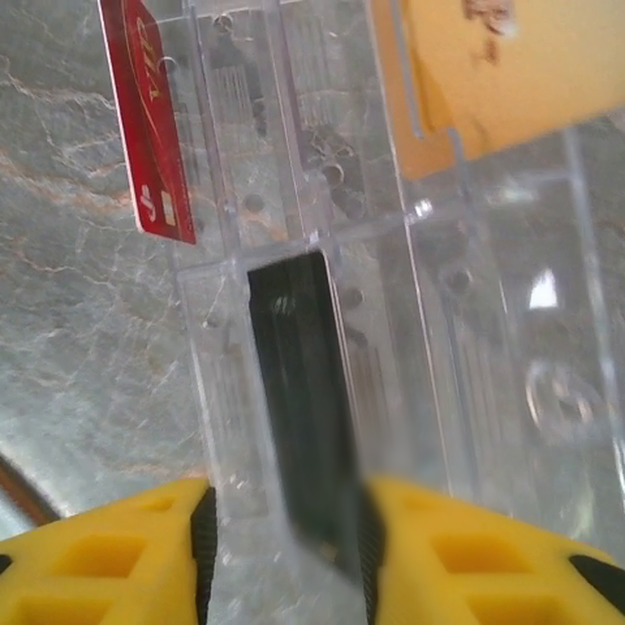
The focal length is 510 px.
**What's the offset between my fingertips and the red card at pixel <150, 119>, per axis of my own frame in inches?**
1.8 inches to the left, 2.2 inches up and 4.2 inches forward

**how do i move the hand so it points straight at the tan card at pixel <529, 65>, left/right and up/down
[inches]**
1.8 inches to the right and 2.8 inches up

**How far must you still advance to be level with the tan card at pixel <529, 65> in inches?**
1.6 inches

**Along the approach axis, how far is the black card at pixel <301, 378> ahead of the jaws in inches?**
1.9 inches

